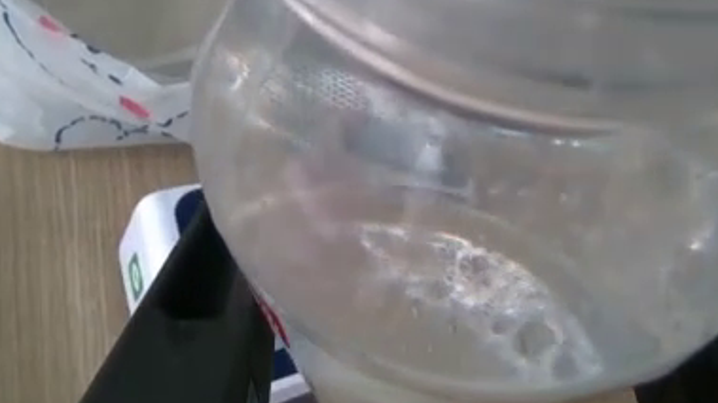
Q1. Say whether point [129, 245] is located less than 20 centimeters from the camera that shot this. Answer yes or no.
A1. No.

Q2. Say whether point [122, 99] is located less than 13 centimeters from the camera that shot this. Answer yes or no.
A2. No.

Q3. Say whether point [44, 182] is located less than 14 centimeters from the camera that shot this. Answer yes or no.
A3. No.

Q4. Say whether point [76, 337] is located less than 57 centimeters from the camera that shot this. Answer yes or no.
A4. Yes.

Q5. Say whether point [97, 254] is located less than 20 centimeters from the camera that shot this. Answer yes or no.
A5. No.

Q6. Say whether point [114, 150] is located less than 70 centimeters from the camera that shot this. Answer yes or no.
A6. Yes.

